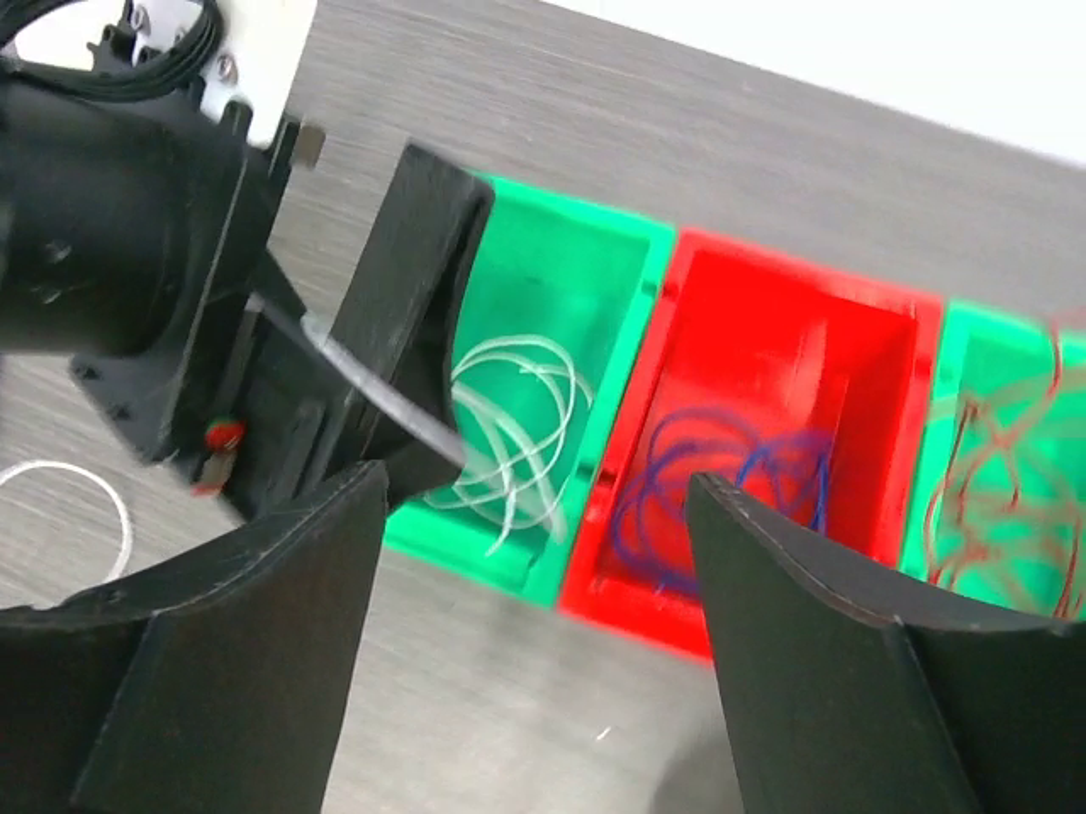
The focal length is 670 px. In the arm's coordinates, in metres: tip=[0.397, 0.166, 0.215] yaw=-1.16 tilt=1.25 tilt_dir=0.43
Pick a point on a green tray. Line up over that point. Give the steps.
Green tray: at (567, 270)
Going straight down, the gripper lands at: (555, 573)
Offset right in the image ≈ 0.006 m
Offset up in the image ≈ 0.164 m
Image right, in the arm's axes = (cos(yaw), sin(yaw)) = (cos(-1.16), sin(-1.16)) = (0.399, -0.917)
Image up, in the arm's axes = (-sin(yaw), cos(yaw)) = (0.917, 0.399)
Move = offset right × image right + offset up × image up = 0.006 × (0.399, -0.917) + 0.164 × (0.917, 0.399) = (0.153, 0.060) m
Goal = tip + move = (0.397, 0.166) + (0.153, 0.060) = (0.550, 0.226) m
Length of the move = √(0.153² + 0.060²) = 0.164 m
Lined up before moving (within 0.02 m)? 0.164 ≥ 0.02, so no
